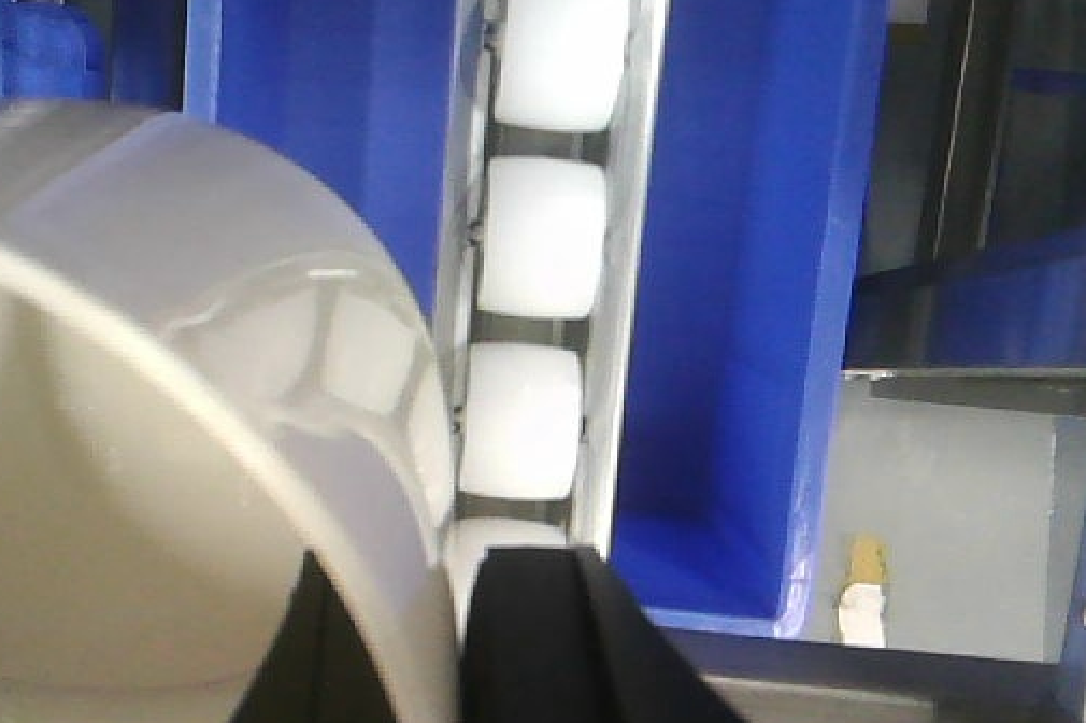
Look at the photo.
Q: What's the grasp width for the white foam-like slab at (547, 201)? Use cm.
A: About 2.3 centimeters.
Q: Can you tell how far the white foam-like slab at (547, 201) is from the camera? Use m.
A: Approximately 0.207 meters.
